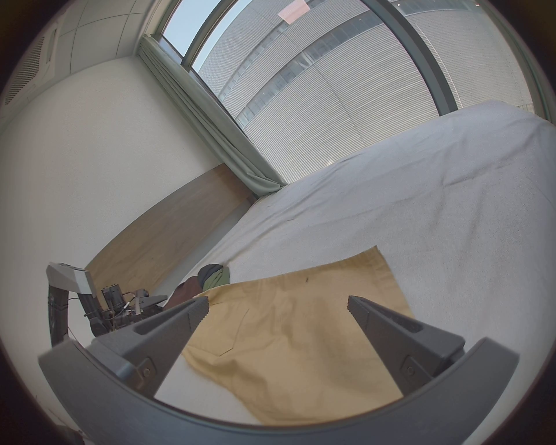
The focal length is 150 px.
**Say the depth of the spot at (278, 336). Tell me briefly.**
Around 193 millimeters.

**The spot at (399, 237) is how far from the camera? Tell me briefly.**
Its depth is about 210 millimeters.

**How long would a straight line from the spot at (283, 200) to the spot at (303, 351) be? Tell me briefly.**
Approximately 754 millimeters.

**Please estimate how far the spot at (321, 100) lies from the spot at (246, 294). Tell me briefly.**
Around 1152 millimeters, point to point.

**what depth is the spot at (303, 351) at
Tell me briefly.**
About 157 millimeters from the camera.

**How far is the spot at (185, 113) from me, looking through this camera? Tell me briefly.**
1040 millimeters, roughly.

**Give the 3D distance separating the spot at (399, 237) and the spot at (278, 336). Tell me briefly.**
Around 251 millimeters, point to point.

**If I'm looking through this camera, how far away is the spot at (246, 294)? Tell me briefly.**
Its depth is about 314 millimeters.

